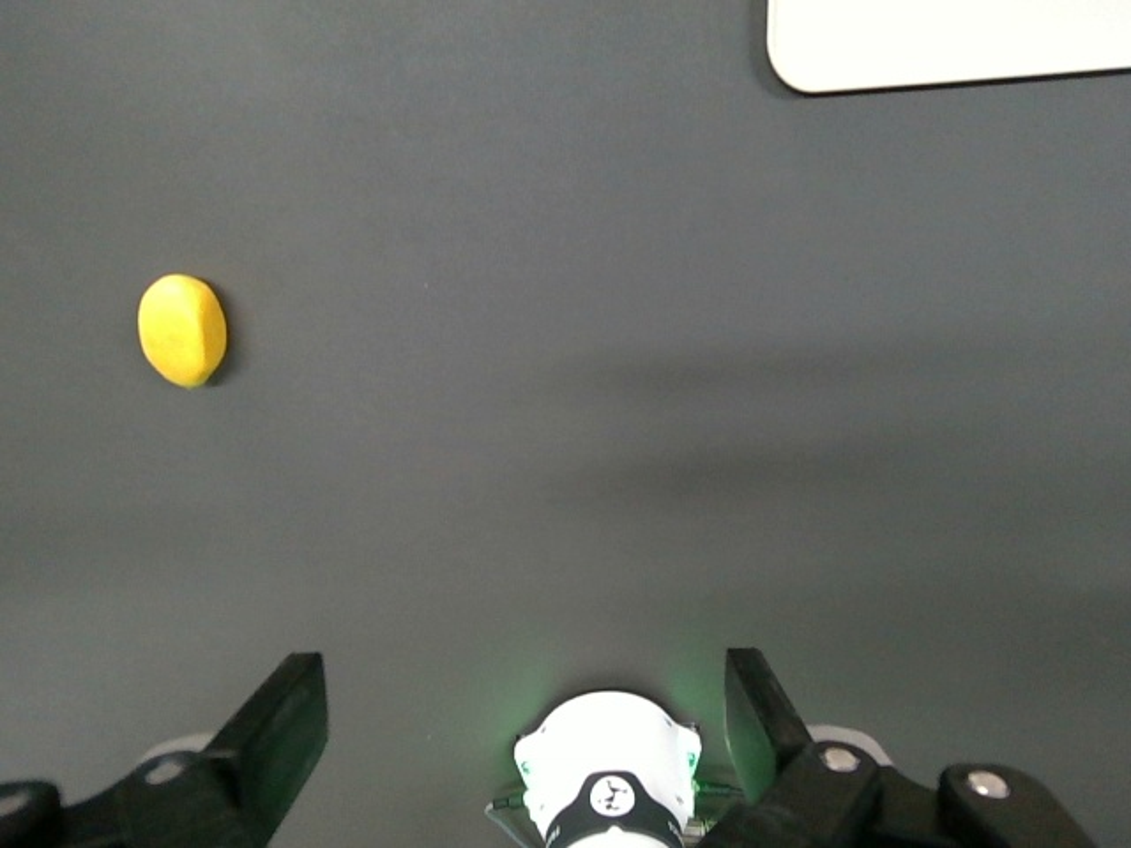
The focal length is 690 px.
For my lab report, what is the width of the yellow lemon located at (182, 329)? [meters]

0.066m wide.

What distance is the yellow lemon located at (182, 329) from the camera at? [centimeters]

Looks like 52.5cm.

